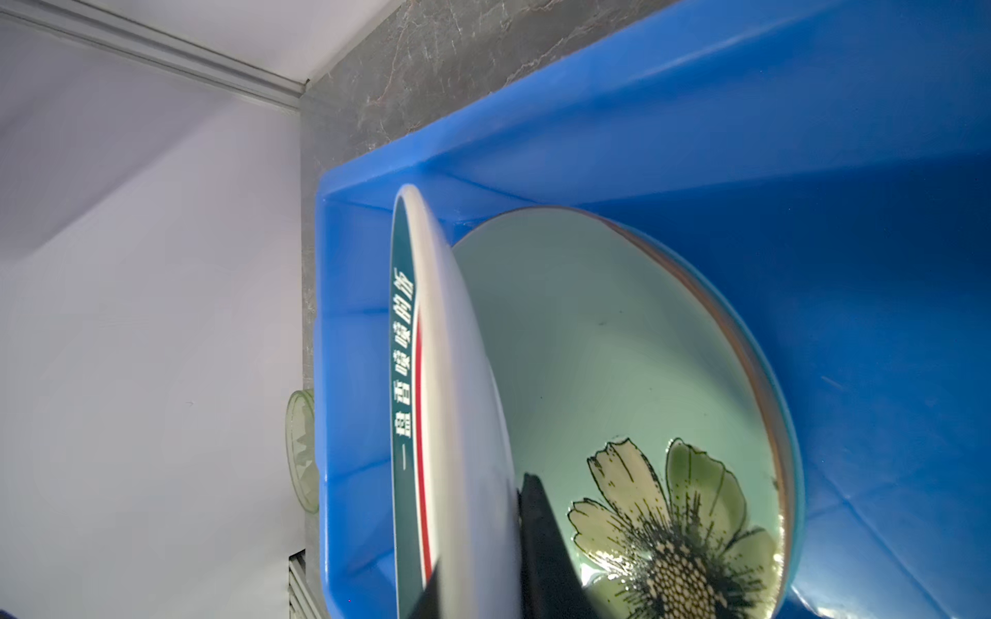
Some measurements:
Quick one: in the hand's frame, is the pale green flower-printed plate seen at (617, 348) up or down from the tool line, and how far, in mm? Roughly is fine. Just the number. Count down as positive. -7
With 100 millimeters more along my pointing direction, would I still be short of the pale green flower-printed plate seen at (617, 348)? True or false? False
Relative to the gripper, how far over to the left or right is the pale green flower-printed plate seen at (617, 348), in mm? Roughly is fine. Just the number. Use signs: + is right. 49
